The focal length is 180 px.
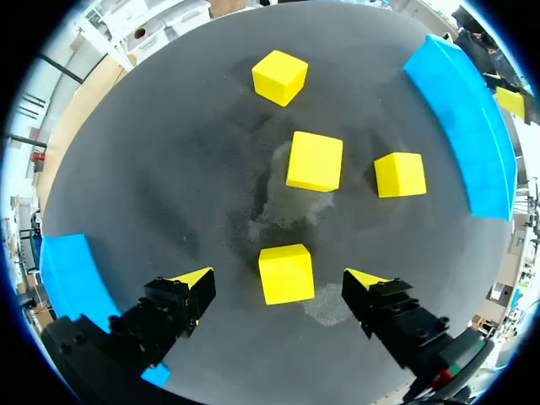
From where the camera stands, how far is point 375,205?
0.422ft

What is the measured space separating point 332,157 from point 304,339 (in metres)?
0.153

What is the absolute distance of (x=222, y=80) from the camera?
0.411 ft

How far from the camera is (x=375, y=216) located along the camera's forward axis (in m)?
0.129

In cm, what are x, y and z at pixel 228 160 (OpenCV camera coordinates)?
(-3.7, -3.4, 12.5)

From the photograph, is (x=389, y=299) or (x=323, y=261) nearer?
(x=389, y=299)

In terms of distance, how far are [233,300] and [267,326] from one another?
0.121 ft

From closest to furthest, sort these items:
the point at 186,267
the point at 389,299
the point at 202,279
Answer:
1. the point at 389,299
2. the point at 202,279
3. the point at 186,267

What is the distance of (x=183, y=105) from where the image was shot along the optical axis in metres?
0.124

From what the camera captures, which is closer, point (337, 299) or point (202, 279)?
point (202, 279)

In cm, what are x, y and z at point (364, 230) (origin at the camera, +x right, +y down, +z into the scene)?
(6.9, 1.9, 12.8)

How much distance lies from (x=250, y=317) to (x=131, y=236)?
131mm

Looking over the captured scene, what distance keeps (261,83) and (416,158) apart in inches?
5.04

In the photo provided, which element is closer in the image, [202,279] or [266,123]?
[202,279]

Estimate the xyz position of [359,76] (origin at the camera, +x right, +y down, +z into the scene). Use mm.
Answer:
(81, -131, 130)

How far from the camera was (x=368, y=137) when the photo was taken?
0.129 metres

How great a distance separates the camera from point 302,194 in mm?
127

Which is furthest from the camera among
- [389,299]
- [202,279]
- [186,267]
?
[186,267]

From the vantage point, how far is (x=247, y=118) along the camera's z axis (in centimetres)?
12.6

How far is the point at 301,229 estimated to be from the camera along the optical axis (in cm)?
12.7

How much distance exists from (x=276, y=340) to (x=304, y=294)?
0.074 m

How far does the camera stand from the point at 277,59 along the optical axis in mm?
97

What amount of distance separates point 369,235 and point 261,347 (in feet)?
0.454
